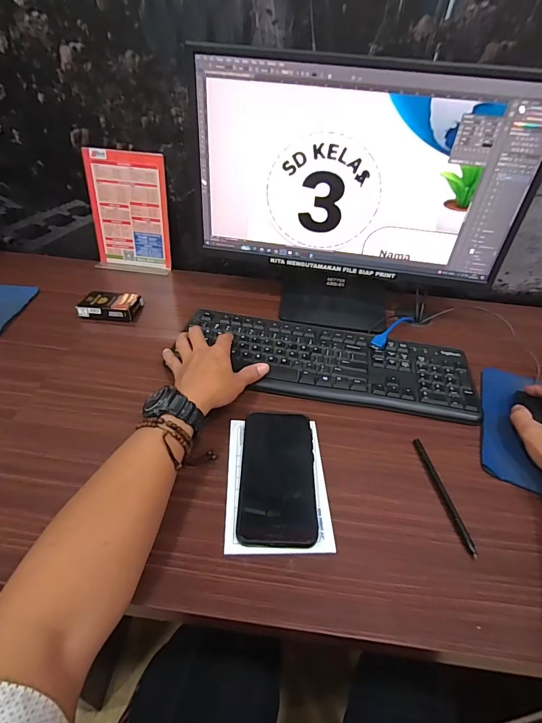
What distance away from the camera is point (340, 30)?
0.544 metres

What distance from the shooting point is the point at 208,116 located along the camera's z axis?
543 millimetres

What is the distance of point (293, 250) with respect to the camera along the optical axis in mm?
643

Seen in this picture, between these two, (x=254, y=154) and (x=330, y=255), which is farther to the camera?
(x=330, y=255)

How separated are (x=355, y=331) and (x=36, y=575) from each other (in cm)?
50.4

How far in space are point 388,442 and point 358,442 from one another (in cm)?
3.8

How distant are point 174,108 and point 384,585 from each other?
0.737 m

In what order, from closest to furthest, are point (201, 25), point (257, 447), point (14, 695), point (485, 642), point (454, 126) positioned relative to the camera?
point (14, 695) → point (485, 642) → point (257, 447) → point (454, 126) → point (201, 25)

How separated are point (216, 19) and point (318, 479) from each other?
659 mm

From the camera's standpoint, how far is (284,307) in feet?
2.260

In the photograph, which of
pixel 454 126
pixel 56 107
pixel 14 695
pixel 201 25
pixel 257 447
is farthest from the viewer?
pixel 56 107

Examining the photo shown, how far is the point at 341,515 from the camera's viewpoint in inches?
15.45

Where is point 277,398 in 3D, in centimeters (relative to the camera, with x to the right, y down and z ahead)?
(0.9, 5.1, 51.1)

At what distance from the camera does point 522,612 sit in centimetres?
33.4

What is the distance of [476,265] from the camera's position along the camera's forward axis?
60.8 centimetres

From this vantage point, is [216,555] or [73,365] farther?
[73,365]

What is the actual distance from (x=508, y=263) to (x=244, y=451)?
65.5 cm

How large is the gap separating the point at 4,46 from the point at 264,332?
2.029 feet

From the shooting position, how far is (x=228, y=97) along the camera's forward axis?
52.4cm

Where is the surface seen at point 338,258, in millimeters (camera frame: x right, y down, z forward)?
(115, -175, 638)

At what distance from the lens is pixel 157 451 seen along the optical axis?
0.360m

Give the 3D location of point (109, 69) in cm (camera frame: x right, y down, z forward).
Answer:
(-26.0, -47.0, 60.6)
